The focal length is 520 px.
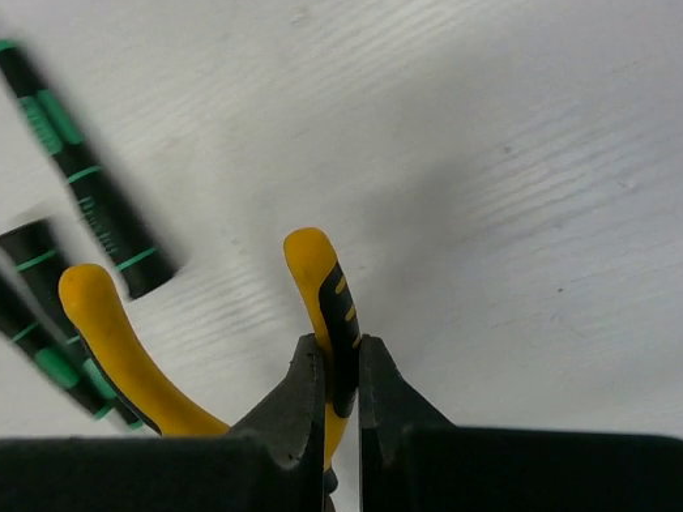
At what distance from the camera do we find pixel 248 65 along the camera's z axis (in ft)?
0.561

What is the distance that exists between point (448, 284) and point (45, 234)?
154 millimetres

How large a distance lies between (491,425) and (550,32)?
0.473 ft

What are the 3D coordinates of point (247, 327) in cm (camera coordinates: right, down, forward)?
(-3.8, 2.9, 20.8)

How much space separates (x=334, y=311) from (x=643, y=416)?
141mm

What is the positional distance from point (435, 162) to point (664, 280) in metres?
0.087

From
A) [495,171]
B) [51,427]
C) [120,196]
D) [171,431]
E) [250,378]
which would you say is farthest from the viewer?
[51,427]

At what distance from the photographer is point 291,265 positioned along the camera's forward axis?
123mm

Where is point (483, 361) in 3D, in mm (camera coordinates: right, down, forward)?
(54, 40, 194)

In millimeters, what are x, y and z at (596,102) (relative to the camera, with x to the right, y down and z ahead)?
(78, -47, 156)

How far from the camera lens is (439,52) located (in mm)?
159

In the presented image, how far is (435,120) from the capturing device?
16.6cm

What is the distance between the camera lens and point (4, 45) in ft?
0.576

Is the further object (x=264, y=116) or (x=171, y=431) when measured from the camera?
(x=264, y=116)

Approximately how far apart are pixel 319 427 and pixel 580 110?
0.129 metres

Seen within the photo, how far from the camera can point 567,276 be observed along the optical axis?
0.580ft

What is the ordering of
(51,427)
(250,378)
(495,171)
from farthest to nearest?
1. (51,427)
2. (250,378)
3. (495,171)

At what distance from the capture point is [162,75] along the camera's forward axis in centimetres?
17.7

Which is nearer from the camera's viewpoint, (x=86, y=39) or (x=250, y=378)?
(x=86, y=39)

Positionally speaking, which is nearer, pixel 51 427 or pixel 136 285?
pixel 136 285

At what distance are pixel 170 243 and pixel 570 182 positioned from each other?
0.146 meters

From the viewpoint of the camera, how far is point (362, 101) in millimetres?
168

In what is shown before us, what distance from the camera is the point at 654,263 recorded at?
0.557 ft
